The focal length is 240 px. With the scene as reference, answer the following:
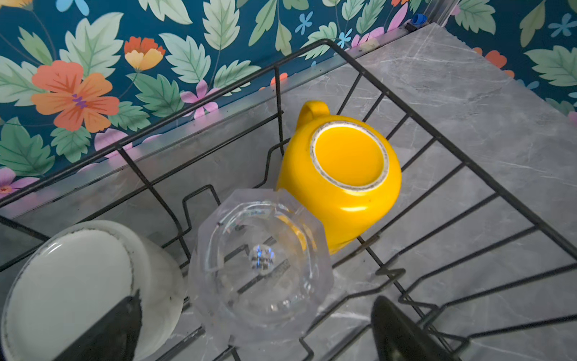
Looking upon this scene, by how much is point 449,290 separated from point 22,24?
1.423 feet

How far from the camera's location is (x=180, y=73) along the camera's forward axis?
0.27 m

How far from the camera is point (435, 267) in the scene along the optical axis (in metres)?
0.27

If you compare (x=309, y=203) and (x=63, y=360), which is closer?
(x=63, y=360)

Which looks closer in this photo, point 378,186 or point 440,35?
point 378,186

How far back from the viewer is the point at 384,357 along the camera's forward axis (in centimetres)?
8.8

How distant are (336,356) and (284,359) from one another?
4.5cm

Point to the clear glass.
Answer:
(259,264)

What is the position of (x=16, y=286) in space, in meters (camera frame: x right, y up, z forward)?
(-0.154, -0.057, 0.118)

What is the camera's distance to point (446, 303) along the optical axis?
0.26 m

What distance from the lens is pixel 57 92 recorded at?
0.672ft

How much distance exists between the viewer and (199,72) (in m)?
0.29

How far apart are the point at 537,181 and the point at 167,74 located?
17.97 inches

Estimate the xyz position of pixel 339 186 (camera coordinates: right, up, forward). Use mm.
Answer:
(29, -3, 152)

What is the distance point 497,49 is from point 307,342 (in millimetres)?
543

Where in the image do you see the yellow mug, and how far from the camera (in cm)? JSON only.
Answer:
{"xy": [347, 174], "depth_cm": 15.8}

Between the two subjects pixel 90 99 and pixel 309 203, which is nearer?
pixel 309 203

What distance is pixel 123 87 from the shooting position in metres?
0.24

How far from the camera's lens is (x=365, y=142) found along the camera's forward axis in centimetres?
17.1

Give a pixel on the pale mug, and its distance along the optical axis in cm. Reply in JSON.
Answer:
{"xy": [74, 291], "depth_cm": 12.3}
